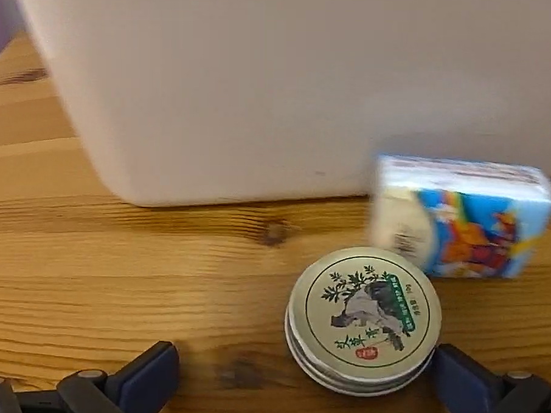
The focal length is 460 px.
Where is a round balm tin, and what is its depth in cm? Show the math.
Position in the image: (361, 315)
Endpoints: (288, 304), (437, 339)
Apparent size = √((437 − 288)² + (339 − 304)²) = 153 px
Actual size ≈ 4.8 cm
Depth = focal length × actual size ÷ apparent size = 460 × 4.8 ÷ 153 = 14.4 cm
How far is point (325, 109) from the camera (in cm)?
15.1
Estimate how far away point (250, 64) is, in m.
0.13
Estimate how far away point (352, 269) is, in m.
0.15
